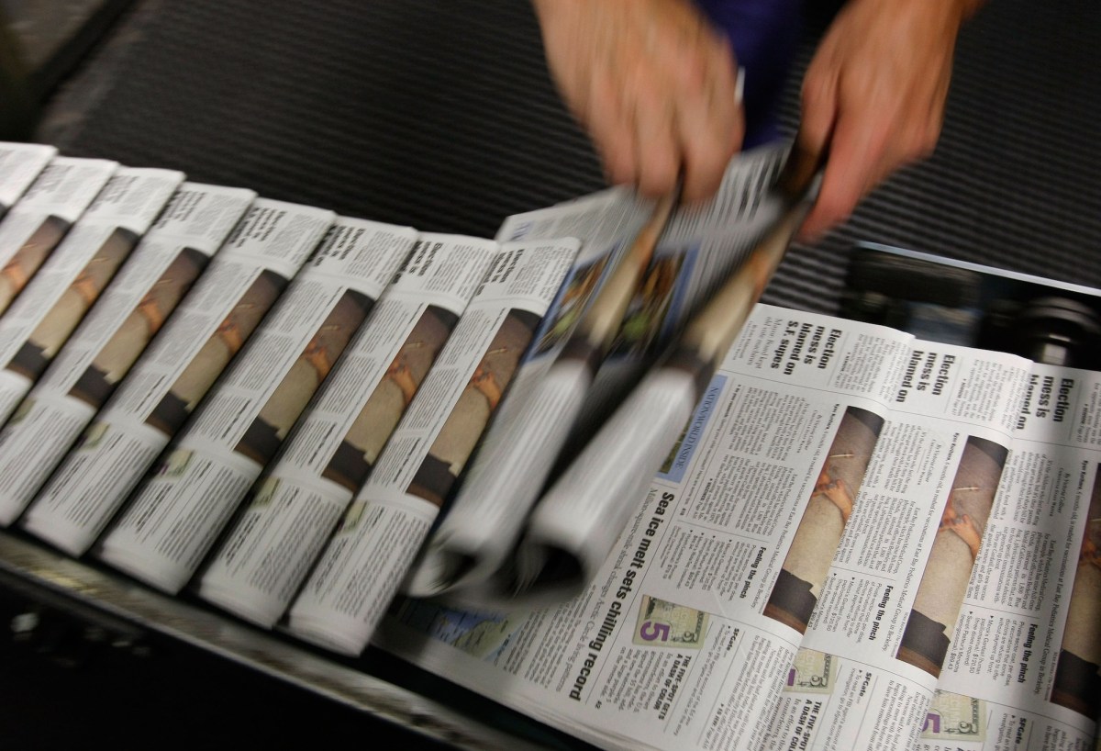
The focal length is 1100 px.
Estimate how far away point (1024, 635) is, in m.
0.716
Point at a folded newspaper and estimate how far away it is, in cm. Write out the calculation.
Location: (610, 460)
Edges: (461, 599), (792, 153)
Apparent span = √((792 − 461)² + (599 − 153)²) = 555 px
Real span ≈ 29.0 cm
Distance = focal length × real span ÷ apparent span = 1100 × 29.0 ÷ 555 = 57.5 cm
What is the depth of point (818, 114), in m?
0.644
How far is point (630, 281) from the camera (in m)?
0.620
